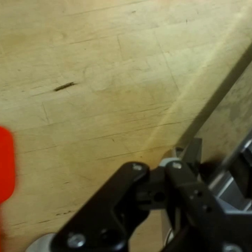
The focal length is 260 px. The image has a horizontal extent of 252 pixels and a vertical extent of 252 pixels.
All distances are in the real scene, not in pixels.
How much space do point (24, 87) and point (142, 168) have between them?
181 mm

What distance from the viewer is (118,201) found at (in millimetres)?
100

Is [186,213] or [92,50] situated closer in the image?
[186,213]

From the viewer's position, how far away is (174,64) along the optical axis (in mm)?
242

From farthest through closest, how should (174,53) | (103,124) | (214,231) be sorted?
(103,124) → (174,53) → (214,231)

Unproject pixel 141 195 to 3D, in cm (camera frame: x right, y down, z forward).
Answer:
(0.7, 3.1, 11.5)

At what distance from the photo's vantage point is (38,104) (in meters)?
0.264

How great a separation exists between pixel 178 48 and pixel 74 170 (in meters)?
0.164

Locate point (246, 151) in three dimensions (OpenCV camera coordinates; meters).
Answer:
(0.073, 0.015, 0.146)

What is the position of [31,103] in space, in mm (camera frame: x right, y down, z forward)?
(-90, -21, 265)

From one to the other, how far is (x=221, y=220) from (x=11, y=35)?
240 mm

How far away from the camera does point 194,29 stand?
0.759ft

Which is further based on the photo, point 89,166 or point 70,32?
point 89,166

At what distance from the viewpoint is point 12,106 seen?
267 mm

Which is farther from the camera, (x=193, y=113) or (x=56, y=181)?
(x=56, y=181)

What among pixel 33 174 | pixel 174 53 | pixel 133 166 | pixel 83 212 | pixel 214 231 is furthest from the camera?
pixel 33 174

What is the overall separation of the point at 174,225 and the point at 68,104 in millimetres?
185

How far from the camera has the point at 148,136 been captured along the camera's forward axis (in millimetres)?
265

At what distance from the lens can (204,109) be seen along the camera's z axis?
0.252m

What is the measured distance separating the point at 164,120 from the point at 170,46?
0.072 metres

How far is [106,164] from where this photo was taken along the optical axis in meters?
0.277

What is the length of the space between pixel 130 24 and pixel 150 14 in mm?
20

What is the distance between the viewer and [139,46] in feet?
0.789
